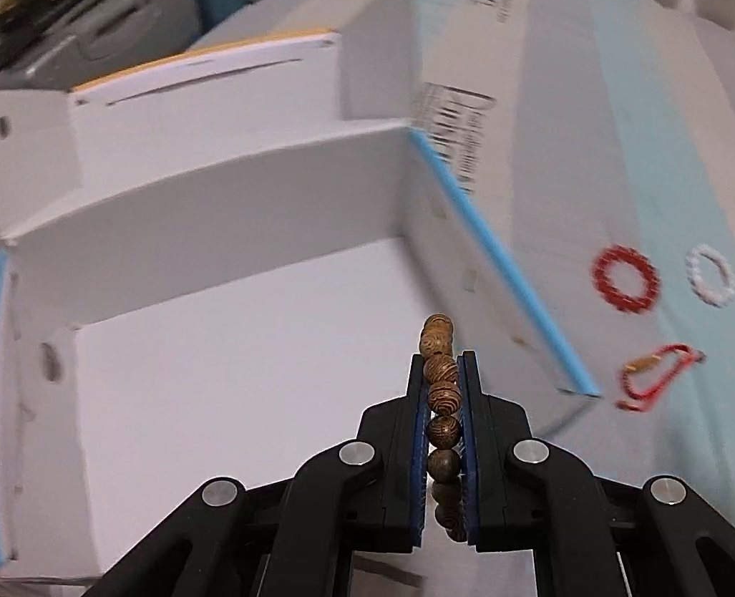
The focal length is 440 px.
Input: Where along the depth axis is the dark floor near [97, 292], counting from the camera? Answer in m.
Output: I can't see the dark floor here.
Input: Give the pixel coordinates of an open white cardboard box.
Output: [217, 254]
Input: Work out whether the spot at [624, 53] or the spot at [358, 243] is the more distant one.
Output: Looks like the spot at [624, 53].
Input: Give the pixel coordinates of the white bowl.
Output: This image doesn't seem to have a white bowl in it.
